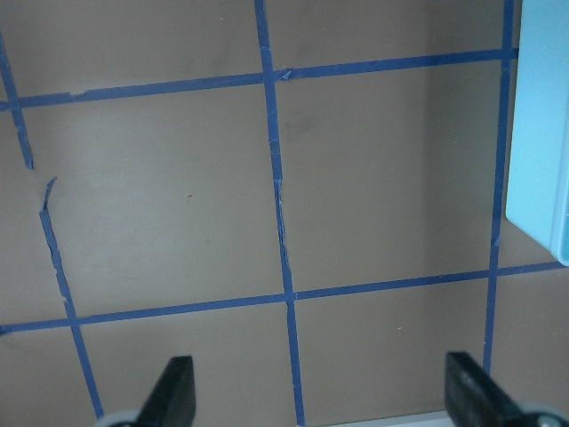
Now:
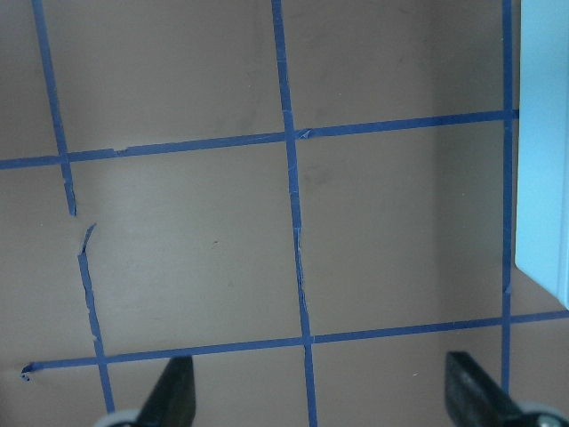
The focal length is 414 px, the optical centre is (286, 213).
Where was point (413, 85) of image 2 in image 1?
[405, 19]
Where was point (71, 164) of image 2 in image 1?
[23, 110]
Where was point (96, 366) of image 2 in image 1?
[68, 327]
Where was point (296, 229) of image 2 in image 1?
[277, 181]
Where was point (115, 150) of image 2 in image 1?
[72, 94]
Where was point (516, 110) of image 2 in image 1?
[515, 49]
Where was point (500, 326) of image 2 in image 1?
[486, 279]
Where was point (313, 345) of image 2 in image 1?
[296, 302]
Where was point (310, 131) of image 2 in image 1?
[291, 71]
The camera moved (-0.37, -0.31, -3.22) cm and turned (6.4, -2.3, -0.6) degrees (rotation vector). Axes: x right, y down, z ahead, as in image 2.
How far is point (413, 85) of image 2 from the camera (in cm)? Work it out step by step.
Same point in image 1: (405, 19)
Lens distortion: small
Corrected for the turn = (405, 19) rotated by (-6.4, 2.3, 0.6) degrees = (419, 72)
Parallax in y = 72 - 85 = -13 px
Pixels from centre = 72 - 213 = -141 px
Depth = (focal length * move down - pixels from centre * move ahead) / parallax = (414 * (-0.31) - (-141) * (-3.22)) / (-13) = (-128.34 - 454.02) / (-13) = -582.36 / (-13) = 44.8 cm
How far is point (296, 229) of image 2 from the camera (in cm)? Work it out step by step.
Same point in image 1: (277, 181)
Lens distortion: small
Corrected for the turn = (277, 181) rotated by (-6.4, 2.3, 0.6) degrees = (294, 227)
Parallax in x = 294 - 296 = -2 px, too small to triangulate
Depth by eye ≈ 46.8 cm
